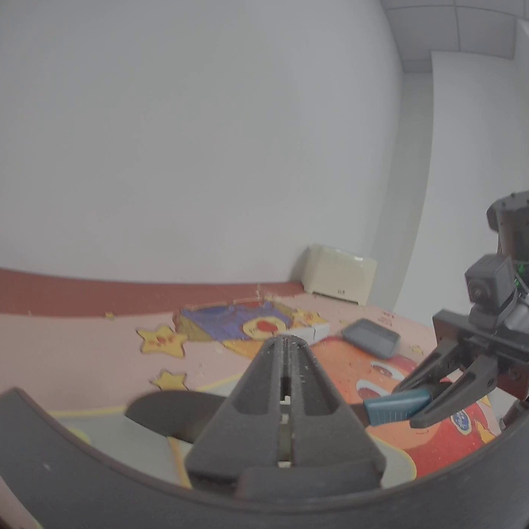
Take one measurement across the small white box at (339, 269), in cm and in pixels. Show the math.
Physical size ~ 15.6 cm
Endpoints: (333, 297), (344, 251)
Size in the image = sqrt((344 - 333)**2 + (297 - 251)**2) = 47 px
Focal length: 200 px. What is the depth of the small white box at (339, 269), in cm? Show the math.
Depth = focal length * physical size / size in the image = 200 * 15.6 / 47 = 66.4 cm
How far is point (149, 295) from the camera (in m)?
0.297
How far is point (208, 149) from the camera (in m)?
0.373
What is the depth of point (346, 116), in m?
0.741
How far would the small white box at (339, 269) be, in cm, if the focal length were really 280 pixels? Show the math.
Depth = focal length * physical size / size in the image = 280 * 15.6 / 47 = 92.9 cm
